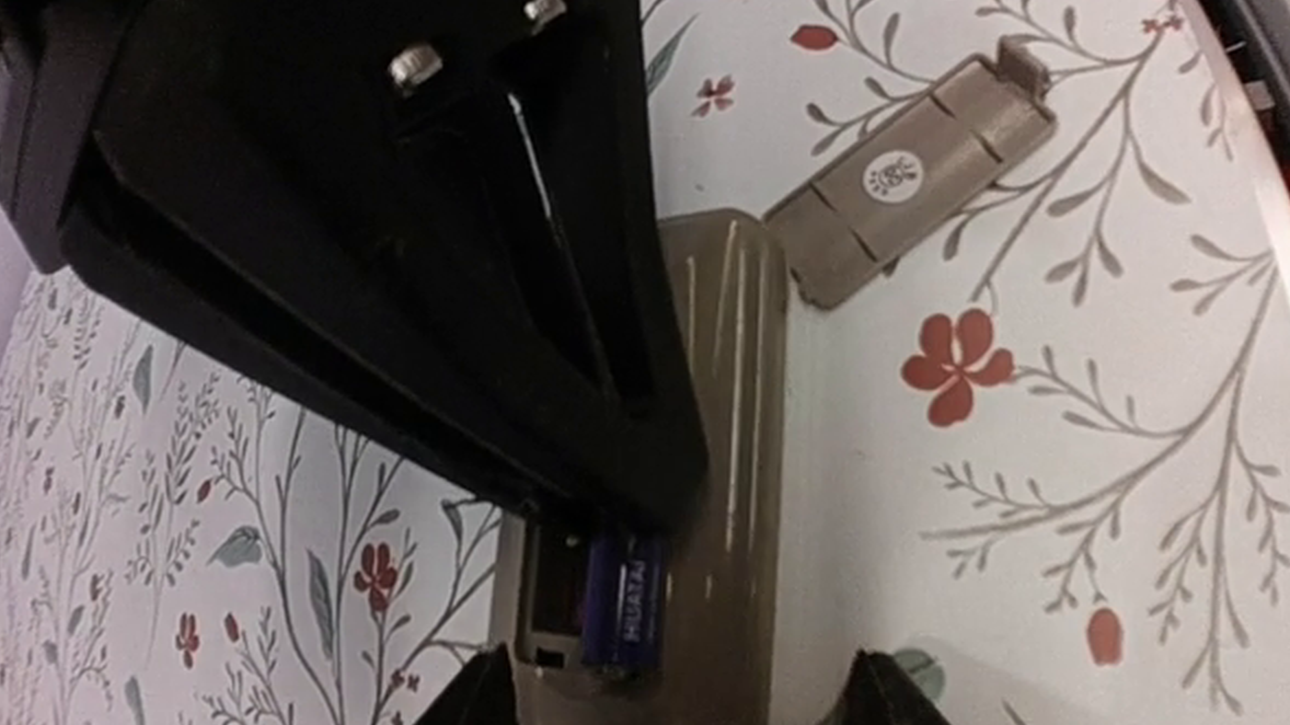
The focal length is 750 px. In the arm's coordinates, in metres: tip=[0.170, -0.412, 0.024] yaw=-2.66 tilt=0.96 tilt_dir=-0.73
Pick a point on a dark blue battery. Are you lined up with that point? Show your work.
Dark blue battery: pixel (623, 629)
Going straight down, the gripper lands at: (683, 686)
Gap right in the picture ~ -0.004 m
Gap up in the picture ~ 0.008 m
Picture right, in the arm's axes = (cos(yaw), sin(yaw)) = (cos(-2.66), sin(-2.66)) = (-0.886, -0.463)
Picture up, in the arm's axes = (-sin(yaw), cos(yaw)) = (0.463, -0.886)
Move = gap right * picture right + gap up * picture up = -0.004 * (-0.886, -0.463) + 0.008 * (0.463, -0.886) = (0.007, -0.005) m
New position = tip + move = (0.170, -0.412) + (0.007, -0.005) = (0.177, -0.417) m
Length of the move = sqrt(0.007**2 + (-0.005)**2) = 0.009 m
Lined up (within 0.02 m)? 0.009 < 0.02, so yes
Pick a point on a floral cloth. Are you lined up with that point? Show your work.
Floral cloth: pixel (1061, 493)
Going straight down, the gripper lands at: (683, 686)
Gap right in the picture ~ 0.053 m
Gap up in the picture ~ 0.024 m
Picture right, in the arm's axes = (cos(yaw), sin(yaw)) = (cos(-2.66), sin(-2.66)) = (-0.886, -0.463)
Picture up, in the arm's axes = (-sin(yaw), cos(yaw)) = (0.463, -0.886)
Move = gap right * picture right + gap up * picture up = 0.053 * (-0.886, -0.463) + 0.024 * (0.463, -0.886) = (-0.036, -0.046) m
New position = tip + move = (0.170, -0.412) + (-0.036, -0.046) = (0.134, -0.458) m
Length of the move = sqrt((-0.036)**2 + (-0.046)**2) = 0.058 m
Lined up (within 0.02 m)? 0.058 >= 0.02, so no
